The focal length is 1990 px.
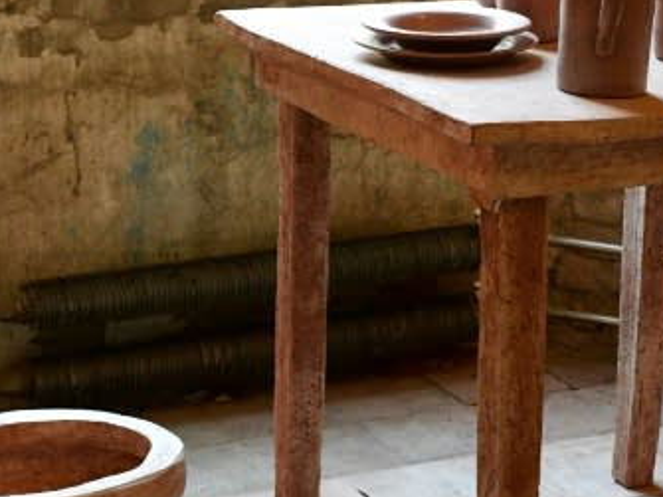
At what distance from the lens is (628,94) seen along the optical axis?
300 cm

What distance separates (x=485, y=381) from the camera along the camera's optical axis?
2.98 metres

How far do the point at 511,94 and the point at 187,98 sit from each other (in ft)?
6.77

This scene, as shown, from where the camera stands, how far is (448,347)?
5300 millimetres

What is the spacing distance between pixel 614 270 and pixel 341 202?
0.73 meters

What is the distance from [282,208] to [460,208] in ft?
5.75

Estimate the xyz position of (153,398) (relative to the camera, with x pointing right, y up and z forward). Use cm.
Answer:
(-44, -38, 503)

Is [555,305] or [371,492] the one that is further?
[555,305]

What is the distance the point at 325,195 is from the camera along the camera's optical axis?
3606 mm

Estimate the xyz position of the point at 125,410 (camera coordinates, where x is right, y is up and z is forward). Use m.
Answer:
(-0.51, -0.41, 5.03)

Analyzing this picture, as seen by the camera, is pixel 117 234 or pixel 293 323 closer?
pixel 293 323

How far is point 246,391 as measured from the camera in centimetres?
516

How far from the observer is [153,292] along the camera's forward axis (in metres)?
4.89

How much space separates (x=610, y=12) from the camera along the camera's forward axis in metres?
2.98

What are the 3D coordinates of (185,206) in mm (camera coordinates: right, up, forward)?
(-363, 103, 5023)

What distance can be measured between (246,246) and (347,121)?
1.85 m

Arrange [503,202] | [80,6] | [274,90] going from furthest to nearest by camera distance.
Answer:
[80,6]
[274,90]
[503,202]

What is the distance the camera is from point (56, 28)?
4794 mm

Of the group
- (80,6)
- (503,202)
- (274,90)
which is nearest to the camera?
(503,202)

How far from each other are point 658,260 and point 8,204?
67.2 inches

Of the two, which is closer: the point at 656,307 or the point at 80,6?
the point at 656,307

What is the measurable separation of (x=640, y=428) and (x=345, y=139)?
1.41 m

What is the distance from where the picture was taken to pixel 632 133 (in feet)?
9.48
